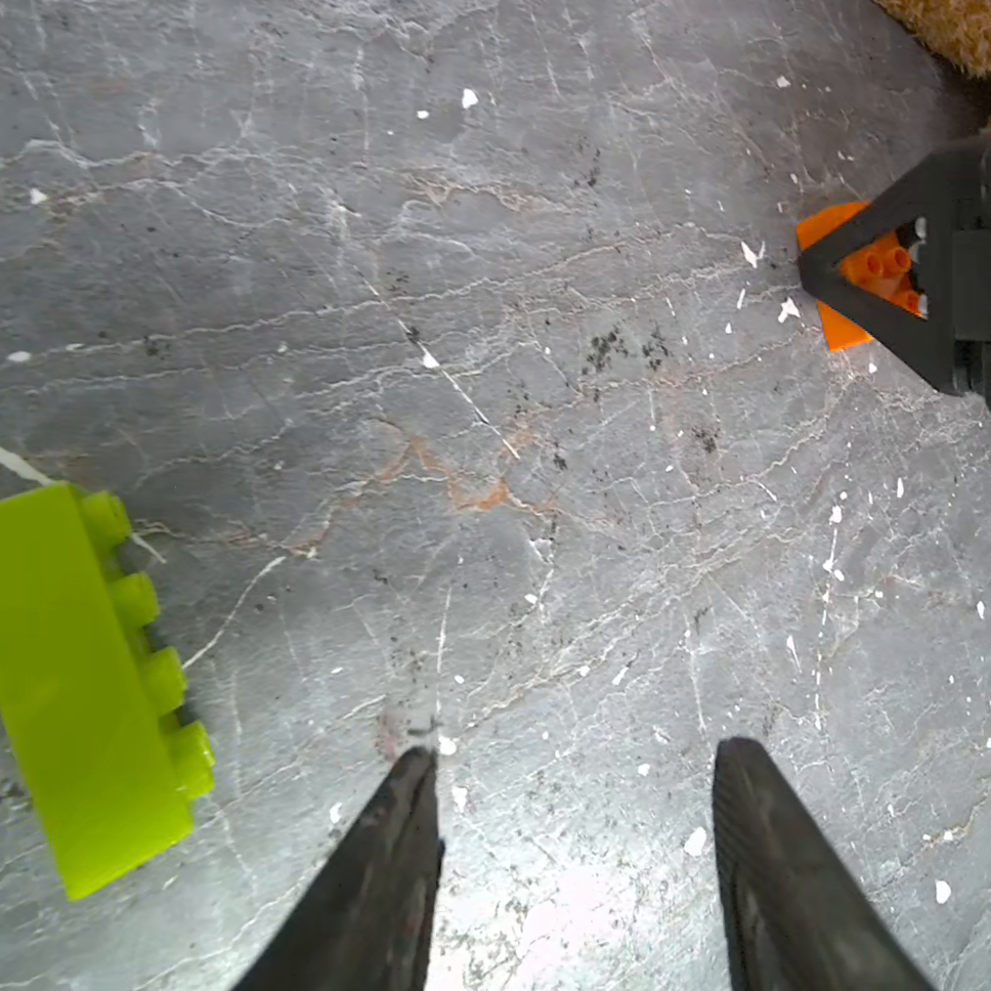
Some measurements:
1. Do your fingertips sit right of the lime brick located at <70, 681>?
yes
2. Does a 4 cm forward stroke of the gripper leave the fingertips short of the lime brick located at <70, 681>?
no
